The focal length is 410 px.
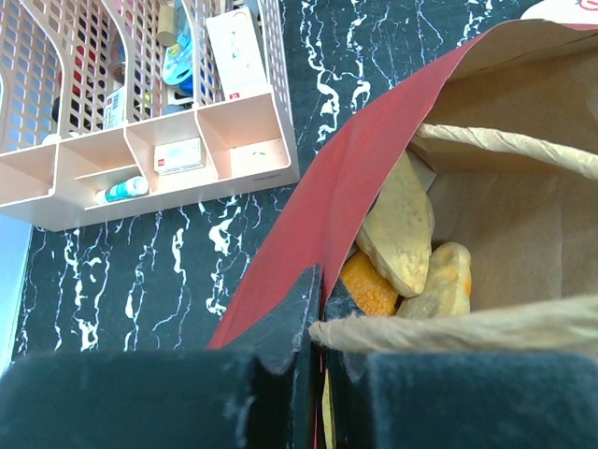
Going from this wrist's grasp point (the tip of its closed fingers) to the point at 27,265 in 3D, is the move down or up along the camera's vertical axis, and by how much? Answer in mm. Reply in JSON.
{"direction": "down", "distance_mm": 31}

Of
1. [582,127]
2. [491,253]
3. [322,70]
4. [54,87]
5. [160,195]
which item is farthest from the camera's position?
[54,87]

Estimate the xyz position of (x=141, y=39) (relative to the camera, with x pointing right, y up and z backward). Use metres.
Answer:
(-0.192, 0.227, -0.511)

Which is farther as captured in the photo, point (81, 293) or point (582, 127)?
point (81, 293)

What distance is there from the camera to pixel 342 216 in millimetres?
135

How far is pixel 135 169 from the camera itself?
1.513 ft

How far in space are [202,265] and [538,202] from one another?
1.135 feet

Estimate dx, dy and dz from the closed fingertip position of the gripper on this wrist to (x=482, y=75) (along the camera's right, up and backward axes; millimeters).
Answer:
(88, 99, -57)

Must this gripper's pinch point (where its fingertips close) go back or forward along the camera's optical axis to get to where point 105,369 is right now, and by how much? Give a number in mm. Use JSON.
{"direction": "back", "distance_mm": 115}

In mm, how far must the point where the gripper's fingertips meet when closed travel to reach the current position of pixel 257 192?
337

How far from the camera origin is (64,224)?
510 millimetres

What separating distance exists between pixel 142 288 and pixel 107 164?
15.5 cm

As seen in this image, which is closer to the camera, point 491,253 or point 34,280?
point 491,253

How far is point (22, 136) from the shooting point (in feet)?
1.664

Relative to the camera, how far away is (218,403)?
0.105 feet

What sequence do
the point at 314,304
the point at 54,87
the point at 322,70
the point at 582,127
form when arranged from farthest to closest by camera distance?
the point at 54,87, the point at 322,70, the point at 582,127, the point at 314,304

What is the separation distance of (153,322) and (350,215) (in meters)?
0.391

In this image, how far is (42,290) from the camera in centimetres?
50.8

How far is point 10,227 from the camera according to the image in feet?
1.782

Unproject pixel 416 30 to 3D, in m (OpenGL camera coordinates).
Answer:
(0.146, 0.240, -0.490)

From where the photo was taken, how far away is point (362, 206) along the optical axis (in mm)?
128

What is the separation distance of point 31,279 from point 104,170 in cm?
18.0

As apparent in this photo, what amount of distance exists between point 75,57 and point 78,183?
16.6 centimetres

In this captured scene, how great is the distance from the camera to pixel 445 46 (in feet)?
1.553

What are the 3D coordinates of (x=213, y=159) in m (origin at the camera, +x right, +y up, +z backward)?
(-0.091, 0.070, -0.444)

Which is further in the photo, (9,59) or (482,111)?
(9,59)

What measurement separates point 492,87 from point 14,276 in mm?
572
